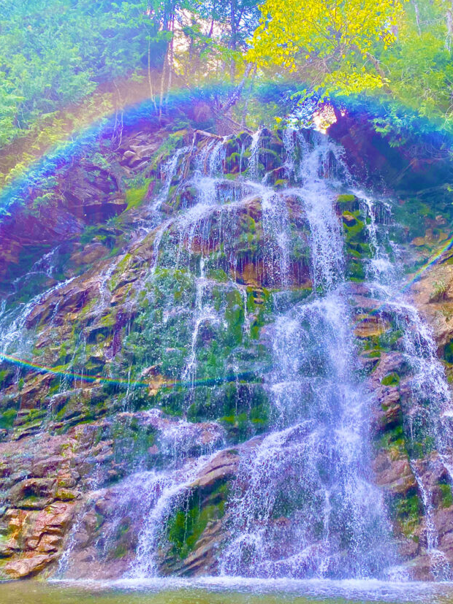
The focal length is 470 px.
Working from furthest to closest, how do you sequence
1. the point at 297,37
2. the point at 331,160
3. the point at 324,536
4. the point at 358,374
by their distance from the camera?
1. the point at 331,160
2. the point at 297,37
3. the point at 358,374
4. the point at 324,536

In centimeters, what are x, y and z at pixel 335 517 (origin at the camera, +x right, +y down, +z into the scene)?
(215, 425, 929)

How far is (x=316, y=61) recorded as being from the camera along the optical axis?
1782cm

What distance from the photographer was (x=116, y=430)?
37.4ft

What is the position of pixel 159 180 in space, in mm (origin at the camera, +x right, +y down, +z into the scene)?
(-2901, -5311, 20220)

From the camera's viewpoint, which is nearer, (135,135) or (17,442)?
(17,442)

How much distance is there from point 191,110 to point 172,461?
21.8 m

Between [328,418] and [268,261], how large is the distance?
5.94 meters

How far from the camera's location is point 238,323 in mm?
13112

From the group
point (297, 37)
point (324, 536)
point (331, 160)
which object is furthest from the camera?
point (331, 160)

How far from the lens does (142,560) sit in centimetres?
921

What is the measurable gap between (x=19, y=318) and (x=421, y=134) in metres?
15.6

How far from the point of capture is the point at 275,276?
49.2ft

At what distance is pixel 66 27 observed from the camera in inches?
890

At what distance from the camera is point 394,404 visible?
34.1ft

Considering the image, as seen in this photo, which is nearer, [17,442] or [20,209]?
[17,442]

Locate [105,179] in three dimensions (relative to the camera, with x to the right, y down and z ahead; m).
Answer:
(-5.13, -5.22, 19.83)

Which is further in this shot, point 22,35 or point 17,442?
point 22,35

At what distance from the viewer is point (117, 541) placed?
9.53 metres

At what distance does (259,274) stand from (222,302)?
2.17 meters

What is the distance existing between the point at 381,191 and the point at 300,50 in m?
6.45

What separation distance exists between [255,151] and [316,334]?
10.2 m

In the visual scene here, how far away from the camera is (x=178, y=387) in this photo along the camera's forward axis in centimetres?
1208
